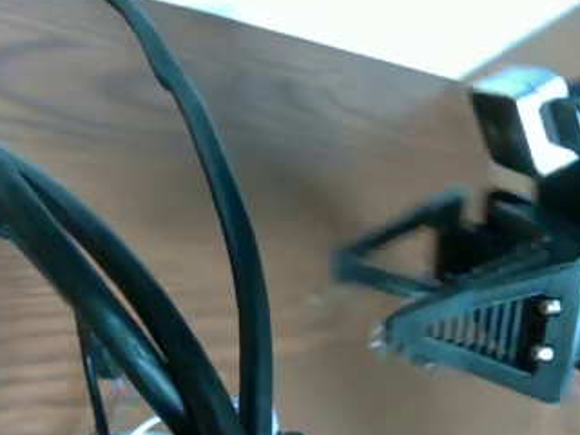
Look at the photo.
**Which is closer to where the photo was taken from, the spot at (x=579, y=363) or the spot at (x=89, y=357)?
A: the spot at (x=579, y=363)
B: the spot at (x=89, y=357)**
A

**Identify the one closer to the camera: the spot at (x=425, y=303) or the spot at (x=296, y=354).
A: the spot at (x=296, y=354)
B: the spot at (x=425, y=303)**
B

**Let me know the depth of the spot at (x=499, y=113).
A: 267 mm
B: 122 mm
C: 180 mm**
A

